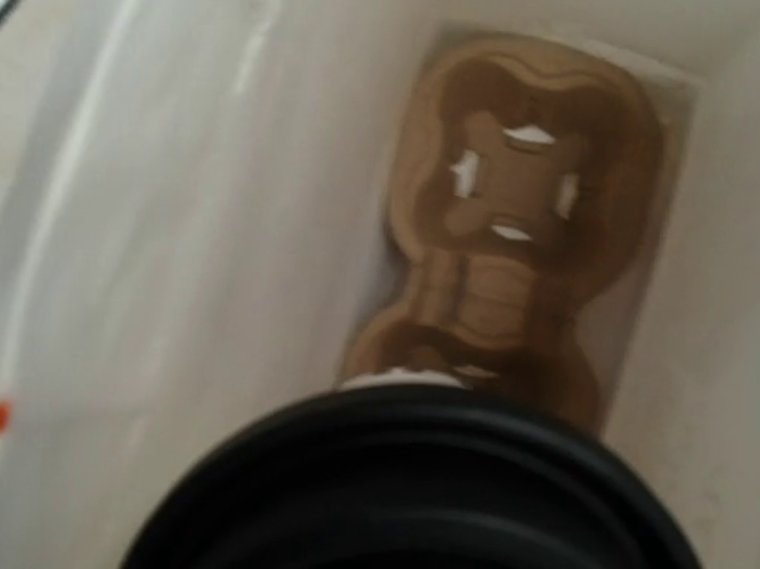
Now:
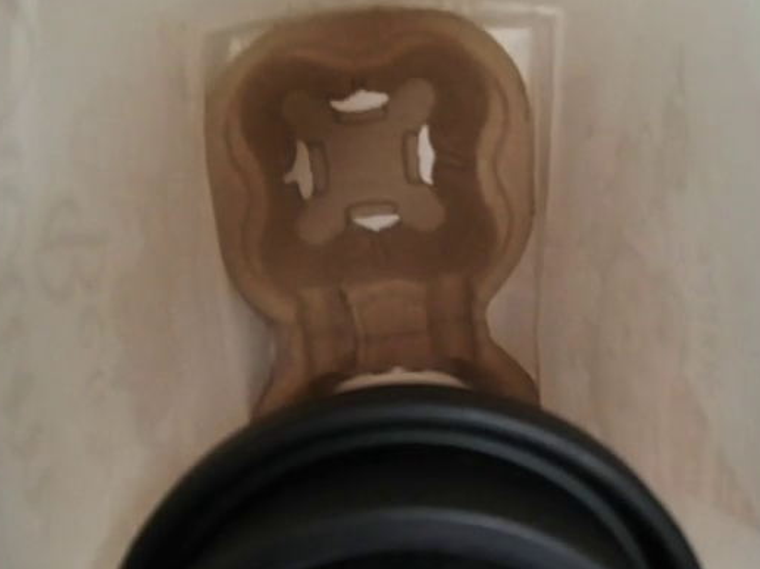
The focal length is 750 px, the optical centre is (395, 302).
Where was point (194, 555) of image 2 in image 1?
on the gripper
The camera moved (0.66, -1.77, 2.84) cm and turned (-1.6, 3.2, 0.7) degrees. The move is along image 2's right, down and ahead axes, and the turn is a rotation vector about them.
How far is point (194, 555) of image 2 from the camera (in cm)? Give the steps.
Match in image 1: it moves with the camera, so can't triangulate
Depth ≈ 8.7 cm
